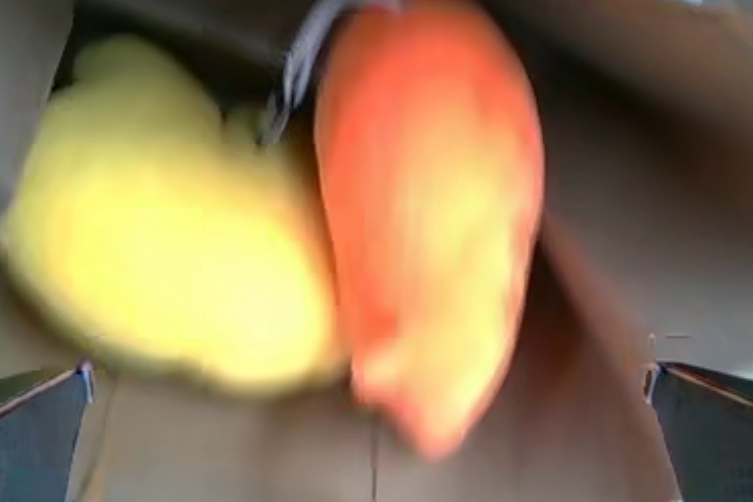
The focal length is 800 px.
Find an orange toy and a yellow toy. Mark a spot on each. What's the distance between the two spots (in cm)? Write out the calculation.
Orange toy: pixel (434, 205), depth: about 15.8 cm
Yellow toy: pixel (160, 254), depth: about 16.5 cm
Difference across the image: about 5.6 cm
Depth difference = 16.5 - 15.8 = 0.7 cm
Distance = sqrt(difference across the image^2 + depth difference^2) = sqrt(5.6^2 + 0.7^2) = 5.6 cm
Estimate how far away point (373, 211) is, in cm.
16.2
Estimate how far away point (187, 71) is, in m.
0.203
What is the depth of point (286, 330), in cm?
17.0
